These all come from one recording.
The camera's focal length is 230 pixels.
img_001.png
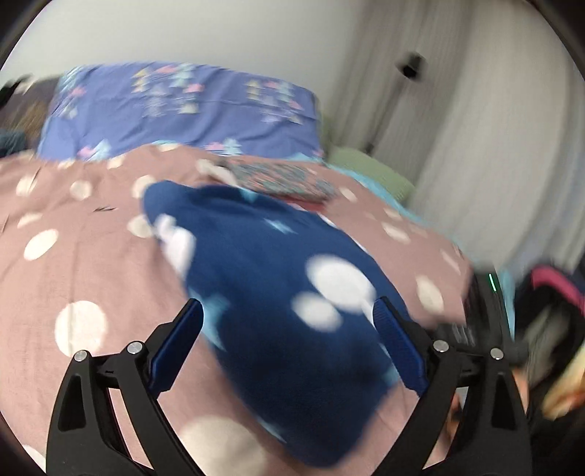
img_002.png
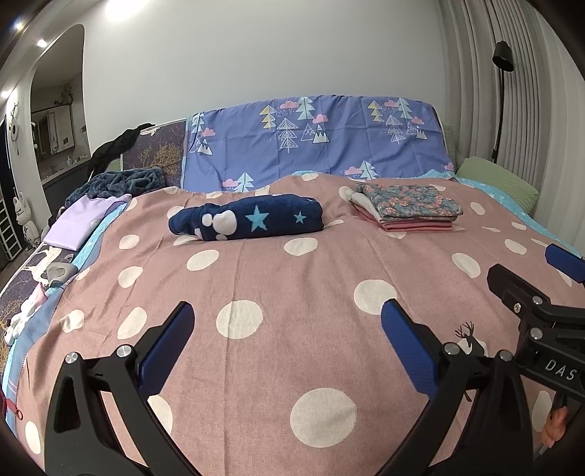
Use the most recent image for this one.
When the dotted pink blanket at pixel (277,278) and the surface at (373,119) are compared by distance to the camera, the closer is the dotted pink blanket at pixel (277,278).
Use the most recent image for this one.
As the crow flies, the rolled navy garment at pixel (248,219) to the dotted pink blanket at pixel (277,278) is 193 mm.
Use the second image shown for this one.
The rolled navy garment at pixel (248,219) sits 513 mm from the camera.
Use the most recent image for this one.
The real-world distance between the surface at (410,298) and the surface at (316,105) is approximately 1069 mm.
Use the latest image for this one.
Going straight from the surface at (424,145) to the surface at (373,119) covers 326 mm.
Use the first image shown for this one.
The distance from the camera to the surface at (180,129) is 819 mm.
